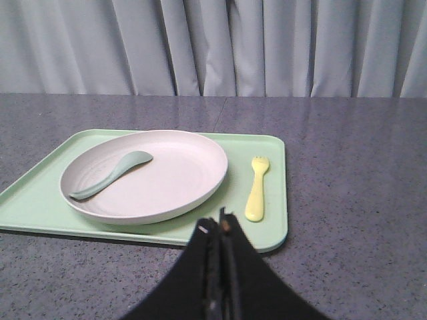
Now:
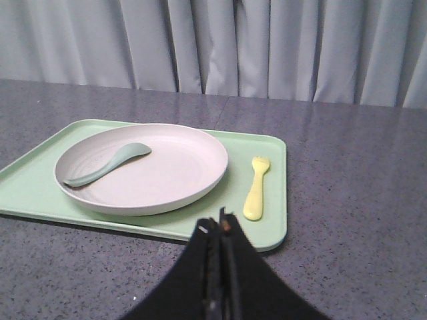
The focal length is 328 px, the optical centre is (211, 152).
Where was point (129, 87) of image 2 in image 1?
[128, 93]
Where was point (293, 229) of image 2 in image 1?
[295, 228]
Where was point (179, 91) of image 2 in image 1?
[177, 95]
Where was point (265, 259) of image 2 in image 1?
[268, 258]
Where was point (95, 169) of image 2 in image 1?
[99, 180]
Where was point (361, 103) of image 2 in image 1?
[359, 96]
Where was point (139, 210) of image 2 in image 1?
[143, 219]
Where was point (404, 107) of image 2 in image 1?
[401, 97]
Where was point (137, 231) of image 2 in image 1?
[144, 240]
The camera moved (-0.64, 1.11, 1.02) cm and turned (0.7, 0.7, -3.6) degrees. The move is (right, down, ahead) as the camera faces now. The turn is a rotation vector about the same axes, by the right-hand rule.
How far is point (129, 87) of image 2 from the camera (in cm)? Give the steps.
Same point in image 1: (128, 93)
Lens distortion: small
Corrected for the turn = (128, 93) rotated by (-0.7, -0.7, 3.6) degrees = (128, 92)
Shift in y = 92 - 87 = 5 px, too small to triangulate
Depth ≈ 83.1 cm
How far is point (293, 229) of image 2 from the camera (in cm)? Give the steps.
Same point in image 1: (295, 228)
Lens distortion: small
Corrected for the turn = (295, 228) rotated by (-0.7, -0.7, 3.6) degrees = (286, 237)
Shift in y = 237 - 229 = 8 px, too small to triangulate
Depth ≈ 36.9 cm
